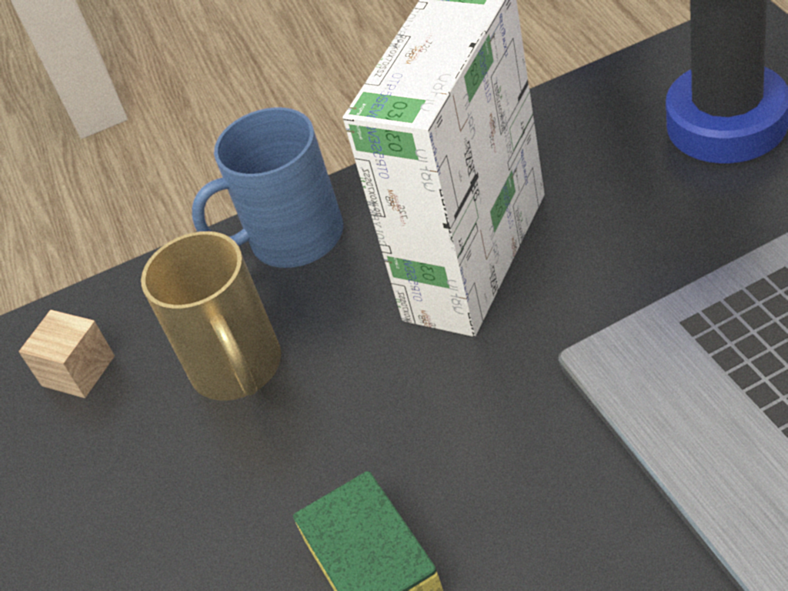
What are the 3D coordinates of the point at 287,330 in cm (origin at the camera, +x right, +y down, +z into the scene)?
(-8.4, 2.8, 95.9)

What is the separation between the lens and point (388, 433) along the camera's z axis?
2.864 ft

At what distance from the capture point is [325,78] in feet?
8.042

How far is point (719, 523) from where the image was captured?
0.761 metres

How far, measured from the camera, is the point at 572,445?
32.91 inches

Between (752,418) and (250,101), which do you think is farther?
(250,101)

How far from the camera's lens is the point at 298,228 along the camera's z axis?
3.200 feet

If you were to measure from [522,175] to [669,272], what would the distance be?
0.444 feet

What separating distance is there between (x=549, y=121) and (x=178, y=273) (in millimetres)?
361

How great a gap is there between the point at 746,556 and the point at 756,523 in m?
0.024

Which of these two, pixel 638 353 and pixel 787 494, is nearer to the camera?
pixel 787 494

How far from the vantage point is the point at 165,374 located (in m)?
0.954

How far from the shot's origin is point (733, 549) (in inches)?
29.45

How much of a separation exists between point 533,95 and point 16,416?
52.3 cm

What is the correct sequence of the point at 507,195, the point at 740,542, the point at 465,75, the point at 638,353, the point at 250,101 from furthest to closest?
the point at 250,101
the point at 507,195
the point at 638,353
the point at 465,75
the point at 740,542

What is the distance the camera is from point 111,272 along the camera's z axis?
1.045 m

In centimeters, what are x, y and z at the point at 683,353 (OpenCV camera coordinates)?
(20.4, 4.1, 85.4)
